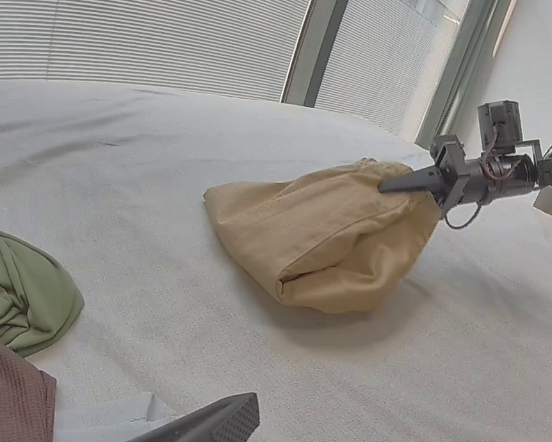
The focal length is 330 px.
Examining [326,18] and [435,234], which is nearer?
[435,234]

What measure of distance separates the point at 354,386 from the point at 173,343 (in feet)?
0.46

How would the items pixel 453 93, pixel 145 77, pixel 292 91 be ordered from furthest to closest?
pixel 453 93 > pixel 292 91 > pixel 145 77

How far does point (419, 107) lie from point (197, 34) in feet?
4.77

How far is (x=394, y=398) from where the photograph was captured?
0.732 feet

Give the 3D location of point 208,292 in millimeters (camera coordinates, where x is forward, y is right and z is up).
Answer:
(301, -61, -61)

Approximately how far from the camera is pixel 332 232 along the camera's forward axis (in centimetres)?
30.8

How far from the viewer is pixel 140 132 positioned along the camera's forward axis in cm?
64.4

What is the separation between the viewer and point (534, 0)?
1394 mm

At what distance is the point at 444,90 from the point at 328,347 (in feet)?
6.74

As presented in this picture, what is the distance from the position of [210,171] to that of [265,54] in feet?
3.55

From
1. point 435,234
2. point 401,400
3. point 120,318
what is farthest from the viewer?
point 435,234

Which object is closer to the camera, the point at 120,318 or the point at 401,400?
the point at 401,400

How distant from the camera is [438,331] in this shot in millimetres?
296

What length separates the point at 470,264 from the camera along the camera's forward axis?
0.43m

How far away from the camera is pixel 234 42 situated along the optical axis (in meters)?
1.31

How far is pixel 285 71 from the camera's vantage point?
1.50 metres

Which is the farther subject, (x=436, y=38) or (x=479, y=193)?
(x=436, y=38)

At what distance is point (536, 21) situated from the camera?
1414 mm

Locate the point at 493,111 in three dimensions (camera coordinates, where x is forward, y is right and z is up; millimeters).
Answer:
(342, 261, 145)

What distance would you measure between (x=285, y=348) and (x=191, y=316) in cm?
8.0

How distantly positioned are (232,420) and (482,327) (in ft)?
1.08

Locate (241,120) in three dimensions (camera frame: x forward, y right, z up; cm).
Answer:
(91.3, -10.2, 26.6)
